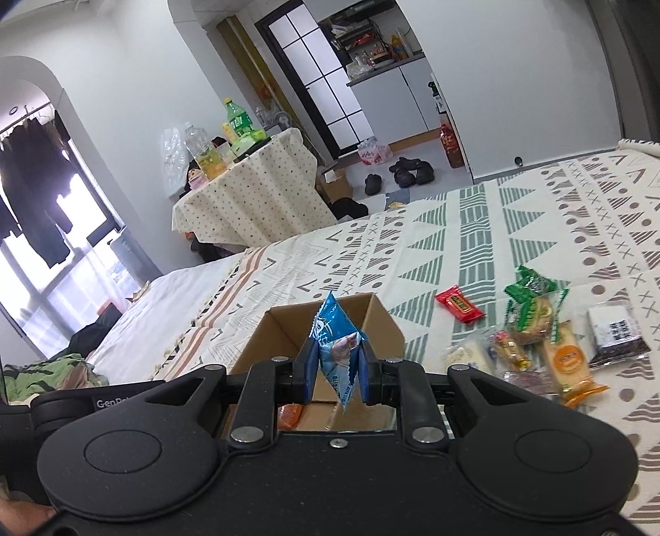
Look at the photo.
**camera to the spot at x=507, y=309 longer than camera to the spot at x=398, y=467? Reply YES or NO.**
YES

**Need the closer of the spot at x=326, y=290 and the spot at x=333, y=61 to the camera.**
The spot at x=326, y=290 sits closer.

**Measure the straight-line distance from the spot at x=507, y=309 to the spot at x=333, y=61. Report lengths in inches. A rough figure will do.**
approx 126 inches

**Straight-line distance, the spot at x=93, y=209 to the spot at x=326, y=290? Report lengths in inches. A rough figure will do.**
Around 116 inches.

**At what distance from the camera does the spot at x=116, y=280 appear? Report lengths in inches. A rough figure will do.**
That's 90 inches.

